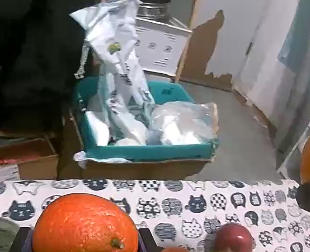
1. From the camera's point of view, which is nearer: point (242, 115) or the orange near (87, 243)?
orange near (87, 243)
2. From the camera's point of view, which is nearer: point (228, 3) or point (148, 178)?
point (148, 178)
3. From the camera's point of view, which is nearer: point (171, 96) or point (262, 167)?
point (171, 96)
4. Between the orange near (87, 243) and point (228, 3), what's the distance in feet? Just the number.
6.2
